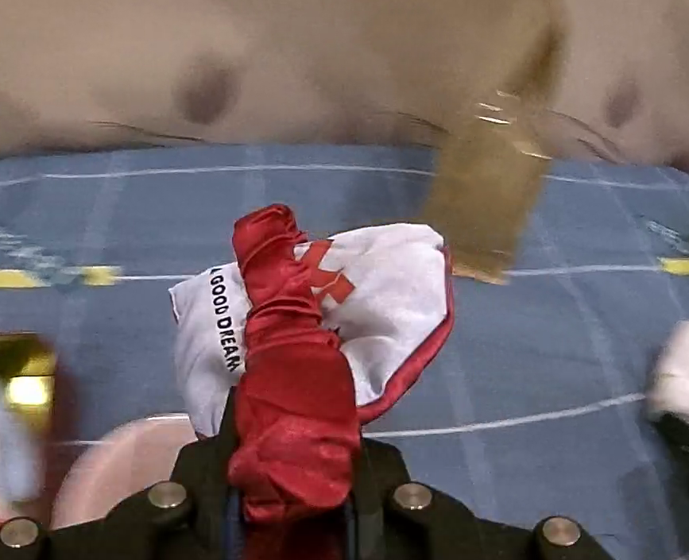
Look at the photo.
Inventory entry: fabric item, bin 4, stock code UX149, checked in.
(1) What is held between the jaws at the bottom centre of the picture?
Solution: It is a bunched-up piece of shiny fabric with a white printed part behind it.
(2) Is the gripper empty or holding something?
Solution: Holding something
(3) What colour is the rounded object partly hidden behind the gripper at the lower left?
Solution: The rounded object is pale pink.
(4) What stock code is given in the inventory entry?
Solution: UX149
(5) How far would I have to move to get from the spot at pixel (647, 315) to the red satin cloth @ (297, 406) in a straight line? Answer in a sentence.
Solution: The segment joining the spot at pixel (647, 315) and the red satin cloth @ (297, 406) has a length of 36.9 centimeters.
(6) What distance separates the red satin cloth @ (297, 406) from the camera? Answer in a sentence.
Solution: Looking through the camera, the red satin cloth @ (297, 406) is about 9.1 centimeters away.
